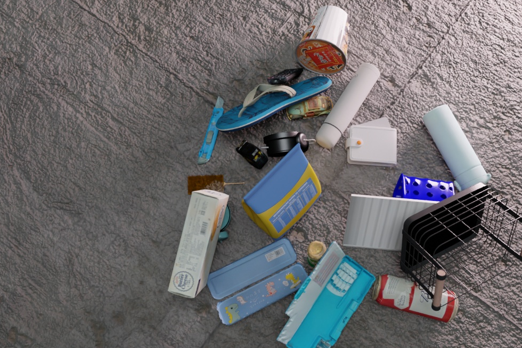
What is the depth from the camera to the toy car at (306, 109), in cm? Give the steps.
Edges: (285, 112), (332, 102)
Physical size across the line of sight ≈ 11.3 cm
Apparent size = √((332 − 285)² + (112 − 102)²) = 48 px
Focal length ≈ 490 px
Depth = focal length × physical size / apparent size = 490 × 11.3 / 48 = 115.4 cm
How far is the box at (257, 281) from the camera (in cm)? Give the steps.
Edges: (216, 308), (302, 265)
Physical size across the line of sight ≈ 21.0 cm
Apparent size = √((302 − 216)² + (308 − 265)²) = 96 px
Depth = focal length × physical size / apparent size = 490 × 21.0 / 96 = 107.2 cm
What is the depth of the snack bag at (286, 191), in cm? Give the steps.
Edges: (312, 167), (255, 224)
Physical size across the line of sight ≈ 16.7 cm
Apparent size = √((312 − 255)² + (224 − 167)²) = 81 px
Depth = focal length × physical size / apparent size = 490 × 16.7 / 81 = 101.0 cm
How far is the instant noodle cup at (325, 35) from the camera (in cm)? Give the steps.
Edges: (323, 6), (323, 74)
Physical size across the line of sight ≈ 16.3 cm
Apparent size = 74 − 6 = 68 px
Depth = focal length × physical size / apparent size = 490 × 16.3 / 68 = 117.5 cm
